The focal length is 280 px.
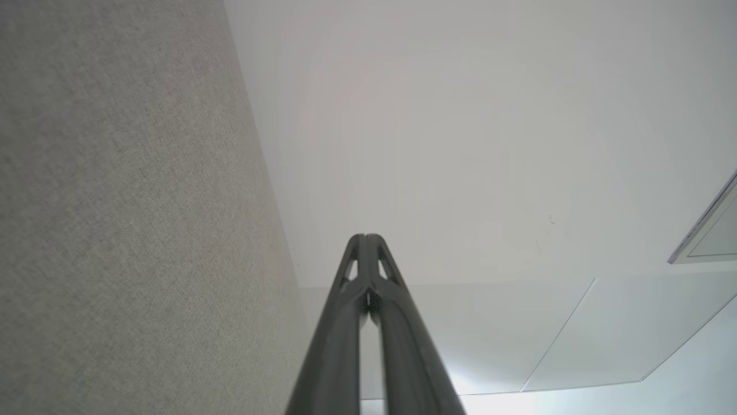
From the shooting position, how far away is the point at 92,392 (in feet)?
0.469

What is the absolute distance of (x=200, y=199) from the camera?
0.241 m

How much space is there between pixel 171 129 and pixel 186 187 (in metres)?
0.045

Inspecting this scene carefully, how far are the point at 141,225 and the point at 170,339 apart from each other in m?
0.087

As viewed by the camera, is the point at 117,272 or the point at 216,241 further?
the point at 216,241

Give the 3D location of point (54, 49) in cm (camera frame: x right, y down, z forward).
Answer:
(-15.1, -7.2, 12.7)

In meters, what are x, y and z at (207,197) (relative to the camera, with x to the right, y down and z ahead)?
(-0.142, -0.001, 0.251)

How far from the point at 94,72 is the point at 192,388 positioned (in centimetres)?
23.3

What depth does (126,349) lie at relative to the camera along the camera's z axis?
0.538 feet

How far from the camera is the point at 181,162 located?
21.9 centimetres

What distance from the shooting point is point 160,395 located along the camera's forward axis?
0.190 metres

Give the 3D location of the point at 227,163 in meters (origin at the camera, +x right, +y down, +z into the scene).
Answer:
(-0.144, -0.037, 0.292)

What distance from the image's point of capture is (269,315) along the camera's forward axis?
0.391 meters

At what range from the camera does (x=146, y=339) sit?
0.587 feet

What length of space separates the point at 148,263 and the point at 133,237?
21 mm

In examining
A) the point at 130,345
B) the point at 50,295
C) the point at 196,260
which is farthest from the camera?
the point at 196,260

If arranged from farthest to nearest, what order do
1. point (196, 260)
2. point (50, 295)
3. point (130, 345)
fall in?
point (196, 260), point (130, 345), point (50, 295)

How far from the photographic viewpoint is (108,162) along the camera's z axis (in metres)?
0.157

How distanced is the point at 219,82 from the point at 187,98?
0.220 feet

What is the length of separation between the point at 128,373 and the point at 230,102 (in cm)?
25.7

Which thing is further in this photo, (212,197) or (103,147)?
(212,197)

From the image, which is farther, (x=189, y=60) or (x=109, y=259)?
(x=189, y=60)

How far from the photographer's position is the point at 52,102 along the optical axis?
0.127 m
